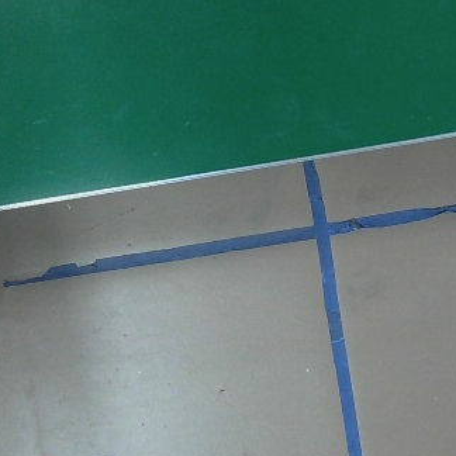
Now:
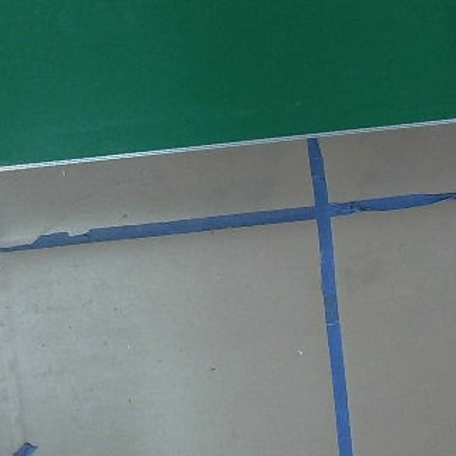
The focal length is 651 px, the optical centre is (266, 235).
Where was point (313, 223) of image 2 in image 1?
[312, 242]
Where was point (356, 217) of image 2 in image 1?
[355, 234]
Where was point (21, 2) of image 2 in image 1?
[17, 47]
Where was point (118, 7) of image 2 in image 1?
[109, 47]
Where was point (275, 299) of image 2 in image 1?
[279, 319]
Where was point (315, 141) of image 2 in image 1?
[312, 163]
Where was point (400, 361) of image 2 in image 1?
[407, 375]
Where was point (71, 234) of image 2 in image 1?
[78, 265]
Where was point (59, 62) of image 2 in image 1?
[56, 103]
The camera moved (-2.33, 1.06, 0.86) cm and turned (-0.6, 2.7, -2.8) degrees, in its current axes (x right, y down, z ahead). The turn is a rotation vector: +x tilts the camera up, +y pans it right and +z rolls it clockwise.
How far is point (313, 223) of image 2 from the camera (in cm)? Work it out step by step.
Match in image 1: (312, 242)
Lens distortion: small
Corrected for the turn = (312, 242) rotated by (0.6, -2.7, 2.8) degrees = (281, 237)
Disparity in x = 281 − 313 = -32 px
Pixels from centre = 281 − 266 = 15 px
Depth = (focal length × move right − pixels from centre × move ahead) ÷ disparity = (651 × (-2.33) − 15 × 0.86) ÷ (-32) = (-1516.83 − 12.9) ÷ (-32) = -1529.73 ÷ (-32) = 47.8 cm
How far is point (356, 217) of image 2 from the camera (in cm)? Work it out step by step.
Match in image 1: (355, 234)
Lens distortion: small
Corrected for the turn = (355, 234) rotated by (0.6, -2.7, 2.8) degrees = (324, 231)
Disparity in x = 324 − 356 = -32 px
Pixels from centre = 324 − 266 = 58 px
Depth = (focal length × move right − pixels from centre × move ahead) ÷ disparity = (651 × (-2.33) − 58 × 0.86) ÷ (-32) = (-1516.83 − 49.88) ÷ (-32) = -1566.71 ÷ (-32) = 49.0 cm
